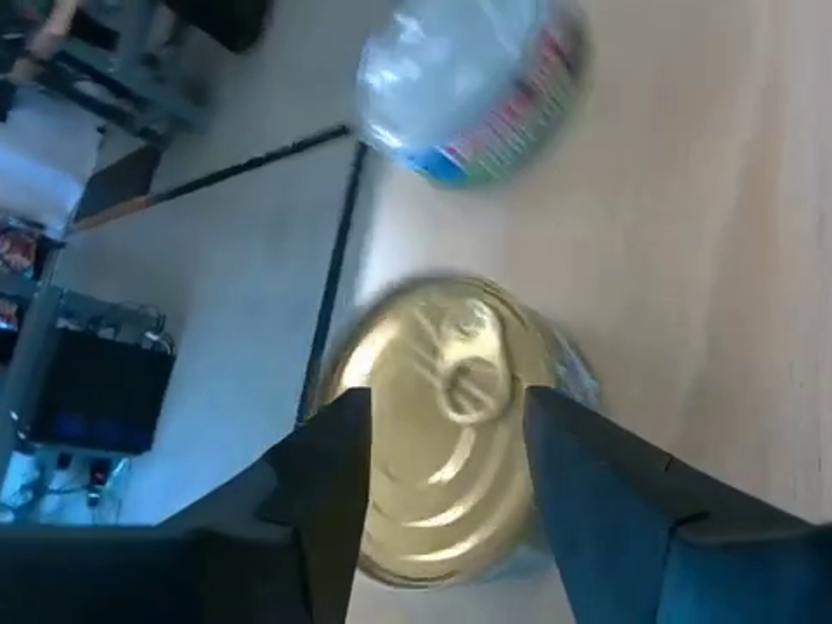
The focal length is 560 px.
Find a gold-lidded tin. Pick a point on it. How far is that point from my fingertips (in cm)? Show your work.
Where the fingertips would meet: at (456, 415), depth ~ 11.0 cm
Gold-lidded tin: at (442, 425), depth ~ 15.0 cm
Ahead = object depth - fingertip depth = 15.0 - 11.0 = 4.0 cm
Right of the fingertips ~ 0.0 cm
Down from the fingertips ~ 1.0 cm
Distance = sqrt(ahead**2 + right**2 + down**2) = sqrt(4.0**2 + 0.0**2 + 1.0**2) = 4.1 cm
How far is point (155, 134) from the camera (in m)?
3.671
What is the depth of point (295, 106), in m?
2.599
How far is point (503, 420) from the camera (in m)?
0.140
